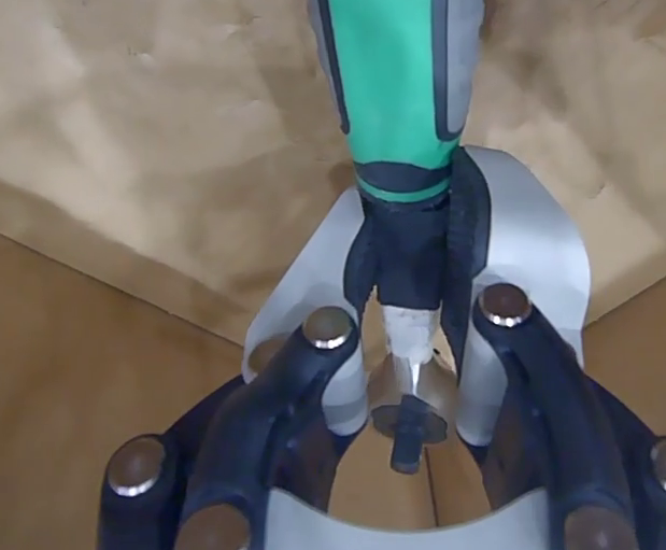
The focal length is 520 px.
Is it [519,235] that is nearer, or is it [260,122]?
[519,235]

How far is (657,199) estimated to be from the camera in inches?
6.70

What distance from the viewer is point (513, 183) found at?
0.330 ft

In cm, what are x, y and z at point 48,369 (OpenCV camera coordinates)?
(-8.0, 2.5, 17.1)

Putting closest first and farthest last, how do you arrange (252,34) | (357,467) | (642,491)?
1. (642,491)
2. (252,34)
3. (357,467)

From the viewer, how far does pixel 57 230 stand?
0.584 ft

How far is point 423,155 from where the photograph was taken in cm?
9.4

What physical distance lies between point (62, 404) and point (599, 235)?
0.585 ft

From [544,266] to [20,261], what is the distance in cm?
16.0

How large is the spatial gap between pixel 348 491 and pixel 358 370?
0.479ft

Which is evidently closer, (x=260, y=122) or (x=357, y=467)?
(x=260, y=122)

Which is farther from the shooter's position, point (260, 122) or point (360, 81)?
point (260, 122)

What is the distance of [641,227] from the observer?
180 mm

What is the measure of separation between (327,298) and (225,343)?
5.07 inches

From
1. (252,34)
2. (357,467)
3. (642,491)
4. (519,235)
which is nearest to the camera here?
(642,491)

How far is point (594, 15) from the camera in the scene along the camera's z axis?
0.397 feet

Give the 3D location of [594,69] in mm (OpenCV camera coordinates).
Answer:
(74, -58, 133)

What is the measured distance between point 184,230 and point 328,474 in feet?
0.35

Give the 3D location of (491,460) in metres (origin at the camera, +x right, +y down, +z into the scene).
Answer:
(0.026, 0.031, 0.093)

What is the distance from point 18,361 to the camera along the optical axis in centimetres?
16.6

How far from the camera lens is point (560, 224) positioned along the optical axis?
9.4 centimetres

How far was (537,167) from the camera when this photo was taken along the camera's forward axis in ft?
0.53
